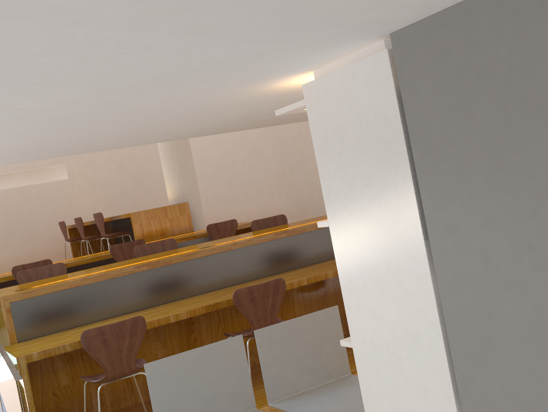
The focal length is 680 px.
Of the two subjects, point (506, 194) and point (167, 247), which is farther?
point (167, 247)

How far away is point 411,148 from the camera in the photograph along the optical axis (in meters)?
1.53

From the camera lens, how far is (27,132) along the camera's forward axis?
185 centimetres

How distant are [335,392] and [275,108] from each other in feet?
4.27

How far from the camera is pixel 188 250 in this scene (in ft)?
17.3

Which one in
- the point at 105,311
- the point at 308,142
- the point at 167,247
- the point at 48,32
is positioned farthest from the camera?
the point at 308,142

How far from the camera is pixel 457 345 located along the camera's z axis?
4.92ft

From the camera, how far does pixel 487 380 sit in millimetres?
1445

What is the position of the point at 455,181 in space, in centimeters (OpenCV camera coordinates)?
(37, -5, 142)

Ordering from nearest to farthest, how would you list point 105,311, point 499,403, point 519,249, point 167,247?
1. point 519,249
2. point 499,403
3. point 105,311
4. point 167,247

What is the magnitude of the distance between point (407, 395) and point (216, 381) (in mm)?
1351

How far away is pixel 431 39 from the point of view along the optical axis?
4.61 feet

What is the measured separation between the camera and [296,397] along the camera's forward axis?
3018mm

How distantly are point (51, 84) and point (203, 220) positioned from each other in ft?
25.3

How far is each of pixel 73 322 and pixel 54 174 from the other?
741 cm

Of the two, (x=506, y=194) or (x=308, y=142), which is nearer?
(x=506, y=194)

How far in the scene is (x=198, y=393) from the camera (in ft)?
9.27

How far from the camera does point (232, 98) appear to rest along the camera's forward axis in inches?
78.9

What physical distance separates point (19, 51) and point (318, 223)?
1027mm

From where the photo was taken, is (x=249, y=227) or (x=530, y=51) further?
(x=249, y=227)

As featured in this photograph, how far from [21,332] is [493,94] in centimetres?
376

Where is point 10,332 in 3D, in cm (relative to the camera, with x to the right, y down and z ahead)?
(-168, 81, 425)

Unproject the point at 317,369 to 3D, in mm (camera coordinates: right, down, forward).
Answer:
(196, 745, 3134)
